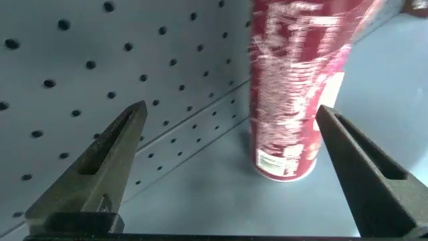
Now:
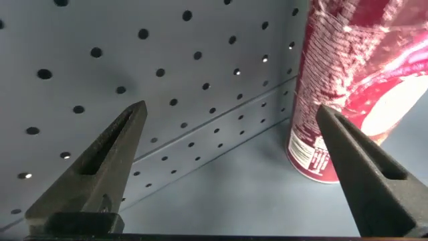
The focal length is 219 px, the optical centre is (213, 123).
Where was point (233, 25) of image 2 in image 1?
[198, 36]
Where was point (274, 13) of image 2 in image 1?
[231, 25]
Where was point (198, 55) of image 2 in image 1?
[174, 62]
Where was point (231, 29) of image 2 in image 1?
[197, 39]
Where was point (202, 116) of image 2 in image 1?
[180, 114]
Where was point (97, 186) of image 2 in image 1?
on the gripper
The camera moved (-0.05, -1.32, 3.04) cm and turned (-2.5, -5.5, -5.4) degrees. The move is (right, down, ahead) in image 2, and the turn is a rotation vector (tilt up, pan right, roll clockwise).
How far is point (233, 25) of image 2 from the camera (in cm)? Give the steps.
Same point in image 1: (198, 36)
Lens distortion: small
With the camera's turn undone = (198, 36) rotated by (2.5, 5.5, 5.4) degrees = (228, 25)
Parallax in x = 228 - 233 = -5 px, too small to triangulate
Estimated depth ≈ 12.9 cm
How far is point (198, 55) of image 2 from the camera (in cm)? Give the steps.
Same point in image 1: (174, 62)
Lens distortion: small
With the camera's turn undone = (174, 62) rotated by (2.5, 5.5, 5.4) degrees = (201, 50)
Parallax in y = 50 - 55 = -5 px, too small to triangulate
Estimated depth ≈ 13.1 cm
